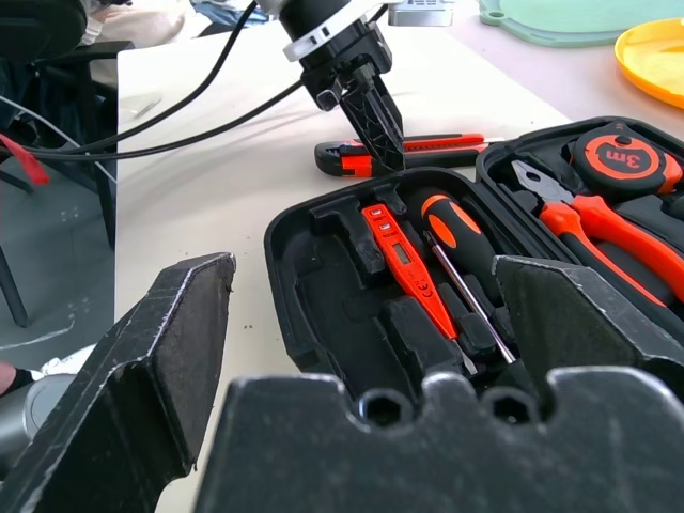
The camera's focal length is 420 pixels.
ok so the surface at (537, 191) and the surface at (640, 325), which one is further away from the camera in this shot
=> The surface at (537, 191).
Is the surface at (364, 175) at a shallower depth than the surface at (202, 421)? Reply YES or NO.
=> NO.
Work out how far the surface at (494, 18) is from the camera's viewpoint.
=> 524 millimeters.
